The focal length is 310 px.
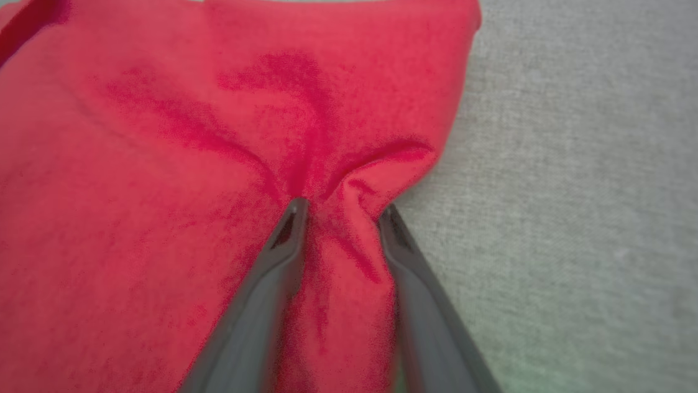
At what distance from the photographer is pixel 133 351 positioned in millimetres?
83

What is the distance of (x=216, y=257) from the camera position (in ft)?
0.31

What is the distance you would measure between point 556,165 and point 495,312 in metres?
0.05

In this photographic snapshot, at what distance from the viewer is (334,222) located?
0.305ft

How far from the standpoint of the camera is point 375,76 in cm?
10.0

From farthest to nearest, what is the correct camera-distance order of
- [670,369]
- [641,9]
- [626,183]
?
[641,9] > [626,183] > [670,369]

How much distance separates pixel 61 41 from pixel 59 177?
7.0 centimetres

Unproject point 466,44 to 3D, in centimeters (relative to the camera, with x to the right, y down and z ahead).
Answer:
(4.0, -5.2, 10.2)

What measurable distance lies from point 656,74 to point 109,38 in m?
0.22

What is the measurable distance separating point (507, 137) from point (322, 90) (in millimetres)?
65

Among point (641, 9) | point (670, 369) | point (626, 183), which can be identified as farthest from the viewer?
point (641, 9)

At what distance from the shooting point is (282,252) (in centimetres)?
8.2

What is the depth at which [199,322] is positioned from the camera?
3.41 inches

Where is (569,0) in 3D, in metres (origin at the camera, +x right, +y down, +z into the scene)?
(0.103, -0.091, 0.136)

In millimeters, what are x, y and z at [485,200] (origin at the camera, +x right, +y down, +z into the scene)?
(43, 1, 95)

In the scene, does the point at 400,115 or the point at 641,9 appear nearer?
the point at 400,115

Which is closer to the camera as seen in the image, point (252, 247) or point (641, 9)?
point (252, 247)

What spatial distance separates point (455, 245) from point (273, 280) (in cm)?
5.3

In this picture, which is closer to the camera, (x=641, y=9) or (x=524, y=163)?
(x=524, y=163)

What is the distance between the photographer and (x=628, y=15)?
0.13 metres

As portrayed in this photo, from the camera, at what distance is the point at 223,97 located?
0.11 meters

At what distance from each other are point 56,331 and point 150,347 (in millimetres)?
31

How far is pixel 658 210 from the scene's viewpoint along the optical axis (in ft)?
0.29
